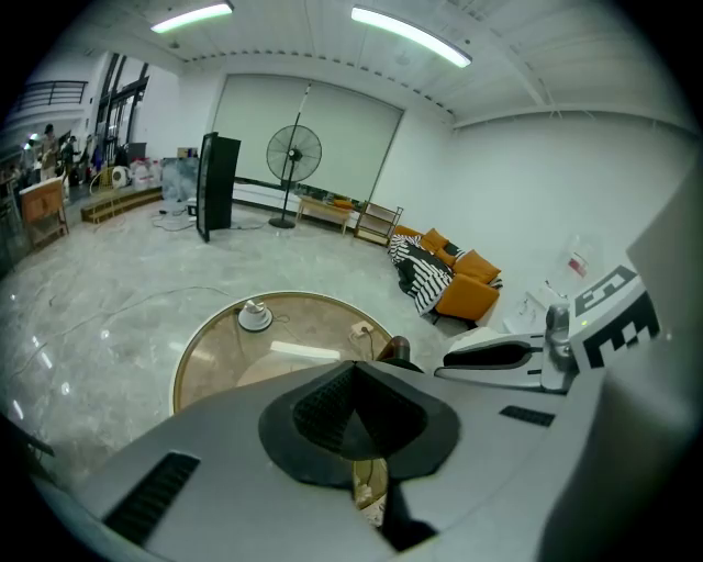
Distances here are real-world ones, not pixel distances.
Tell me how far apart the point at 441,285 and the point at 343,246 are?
1472 millimetres

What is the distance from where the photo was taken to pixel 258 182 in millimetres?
2651

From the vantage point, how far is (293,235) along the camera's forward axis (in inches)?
84.21

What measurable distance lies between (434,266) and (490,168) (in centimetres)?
160.8

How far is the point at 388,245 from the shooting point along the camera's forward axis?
3099 millimetres

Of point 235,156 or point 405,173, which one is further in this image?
point 405,173

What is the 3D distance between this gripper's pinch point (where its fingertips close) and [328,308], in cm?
47.1

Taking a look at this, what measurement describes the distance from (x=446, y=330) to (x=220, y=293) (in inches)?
75.20

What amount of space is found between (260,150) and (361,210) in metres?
2.210

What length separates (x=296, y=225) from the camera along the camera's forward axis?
2497 millimetres

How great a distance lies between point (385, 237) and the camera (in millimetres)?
3069

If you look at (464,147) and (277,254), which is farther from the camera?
(464,147)

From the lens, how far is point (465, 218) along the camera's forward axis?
6.434 feet

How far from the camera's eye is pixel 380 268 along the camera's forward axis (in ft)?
7.080

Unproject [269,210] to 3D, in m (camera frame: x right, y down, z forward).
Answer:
(-1.573, -1.335, 2.805)

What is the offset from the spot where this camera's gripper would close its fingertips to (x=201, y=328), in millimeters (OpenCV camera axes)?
(-400, 72, 223)

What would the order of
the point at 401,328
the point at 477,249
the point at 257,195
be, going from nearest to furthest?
the point at 401,328 → the point at 477,249 → the point at 257,195

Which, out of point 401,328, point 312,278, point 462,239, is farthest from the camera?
point 462,239

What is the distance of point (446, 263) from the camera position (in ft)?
6.413

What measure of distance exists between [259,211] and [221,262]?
1862mm

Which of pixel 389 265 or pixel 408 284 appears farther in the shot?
pixel 389 265

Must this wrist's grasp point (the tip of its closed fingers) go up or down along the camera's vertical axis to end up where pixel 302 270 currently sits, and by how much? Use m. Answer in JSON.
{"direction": "up", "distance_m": 0.147}

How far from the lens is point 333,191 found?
9.674 ft

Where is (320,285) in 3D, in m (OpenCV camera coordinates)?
(-0.281, 0.046, 1.403)

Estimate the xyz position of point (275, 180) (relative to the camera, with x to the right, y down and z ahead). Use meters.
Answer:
(-1.466, -1.893, 2.683)

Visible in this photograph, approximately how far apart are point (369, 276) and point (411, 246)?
32.61 inches

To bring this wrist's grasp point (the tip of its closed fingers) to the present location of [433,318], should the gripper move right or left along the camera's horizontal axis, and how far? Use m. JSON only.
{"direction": "right", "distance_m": 0.801}
